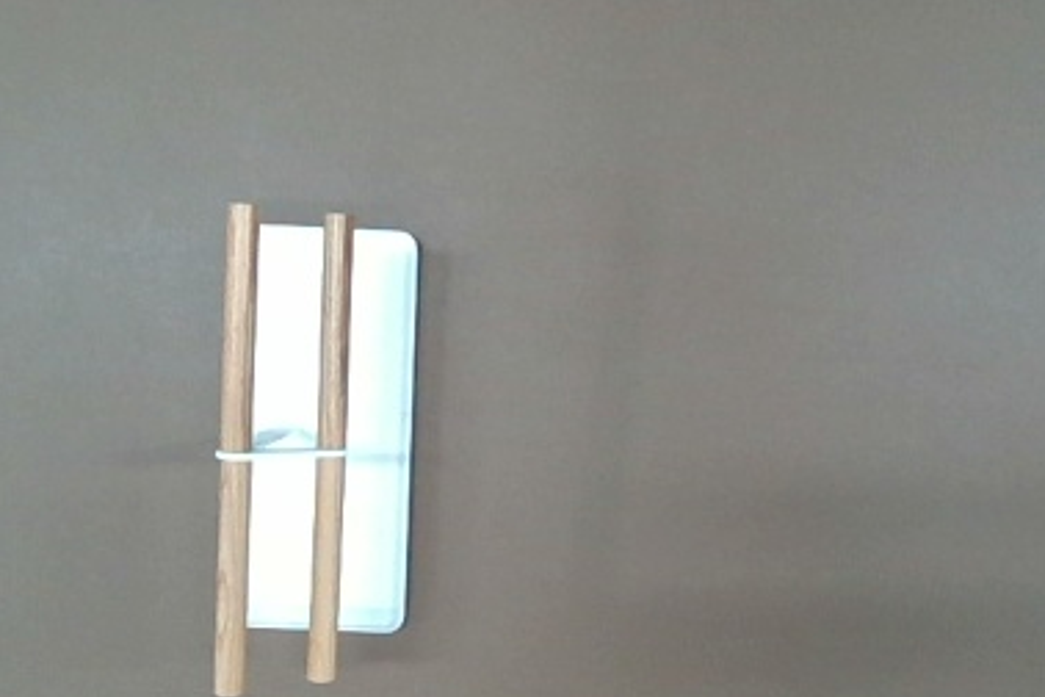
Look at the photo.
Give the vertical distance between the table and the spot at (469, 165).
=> It's 0 mm up.
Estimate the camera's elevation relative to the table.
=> The camera is at 651 mm.
